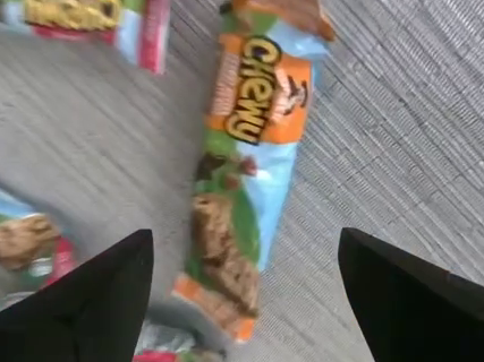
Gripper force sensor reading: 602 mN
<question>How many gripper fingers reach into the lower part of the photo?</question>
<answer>There are two gripper fingers.</answer>
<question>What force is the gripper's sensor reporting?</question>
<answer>602 mN</answer>
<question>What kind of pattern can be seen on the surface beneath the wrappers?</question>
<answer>The surface has a pattern of fine, roughly parallel lines, like grain.</answer>
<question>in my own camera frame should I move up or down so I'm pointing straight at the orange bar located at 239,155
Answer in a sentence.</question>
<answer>To face the orange bar located at 239,155 head-on, the arm should shift in its camera frame up.</answer>
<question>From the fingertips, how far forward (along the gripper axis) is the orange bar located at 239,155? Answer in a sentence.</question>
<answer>The forward offset of the orange bar located at 239,155 from the gripper's fingertips along the gripper's pointing direction is 2.7 cm.</answer>
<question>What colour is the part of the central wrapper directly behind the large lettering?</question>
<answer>Orange</answer>
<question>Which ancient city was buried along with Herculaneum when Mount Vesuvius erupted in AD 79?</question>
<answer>Pompeii</answer>
